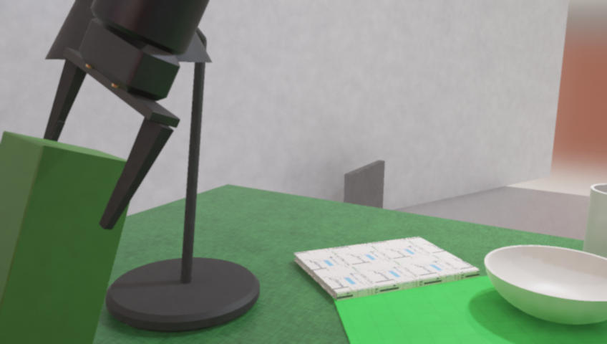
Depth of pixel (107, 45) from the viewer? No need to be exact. About 33 cm.
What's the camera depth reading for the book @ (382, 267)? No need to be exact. About 68 cm.
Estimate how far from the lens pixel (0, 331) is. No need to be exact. About 32 cm.
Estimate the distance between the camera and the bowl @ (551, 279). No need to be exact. About 64 cm.
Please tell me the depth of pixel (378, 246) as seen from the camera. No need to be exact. About 75 cm.
